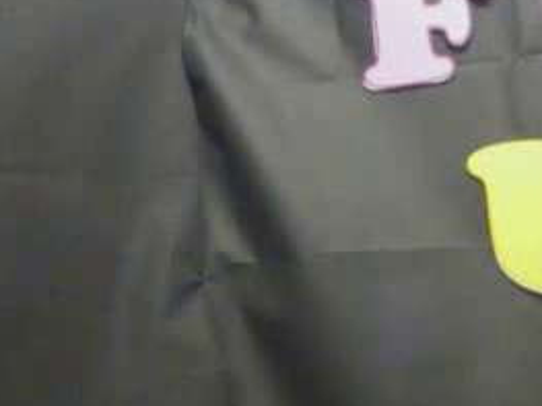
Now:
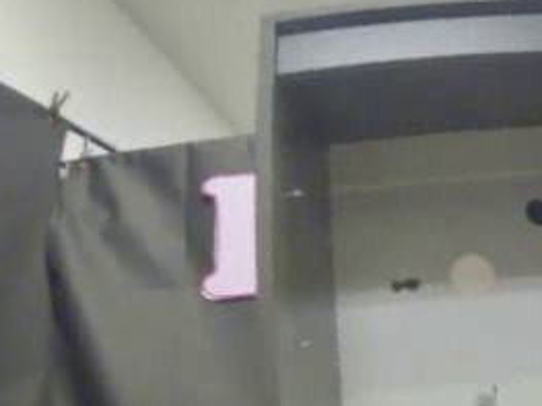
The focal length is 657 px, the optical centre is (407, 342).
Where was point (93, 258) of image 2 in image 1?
[239, 61]
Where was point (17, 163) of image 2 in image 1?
out of view
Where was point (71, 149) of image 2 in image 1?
out of view
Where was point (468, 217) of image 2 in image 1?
out of view
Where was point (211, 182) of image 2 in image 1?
out of view
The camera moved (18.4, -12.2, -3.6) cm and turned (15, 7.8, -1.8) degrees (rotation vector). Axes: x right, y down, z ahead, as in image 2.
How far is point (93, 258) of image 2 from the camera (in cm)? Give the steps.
Same point in image 1: (239, 61)
Lens distortion: too large to triangulate
Estimated depth ≈ 133.4 cm
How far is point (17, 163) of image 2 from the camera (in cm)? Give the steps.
Same point in image 1: out of view, so can't triangulate
Estimated depth ≈ 129.3 cm
